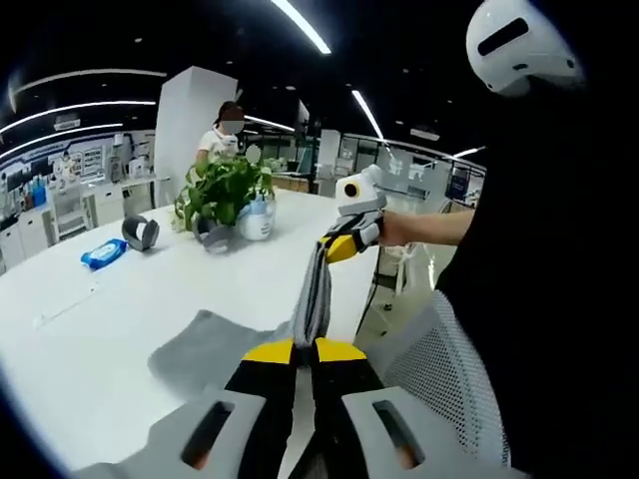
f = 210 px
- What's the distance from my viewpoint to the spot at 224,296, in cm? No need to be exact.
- About 43cm from the camera.
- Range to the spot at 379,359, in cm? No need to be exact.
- It's roughly 27cm from the lens.
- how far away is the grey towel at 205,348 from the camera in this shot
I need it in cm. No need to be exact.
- I'd say 29cm.
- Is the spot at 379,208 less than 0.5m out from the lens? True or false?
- True
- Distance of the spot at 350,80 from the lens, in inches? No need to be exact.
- Approximately 114in.
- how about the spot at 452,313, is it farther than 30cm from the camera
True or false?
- False
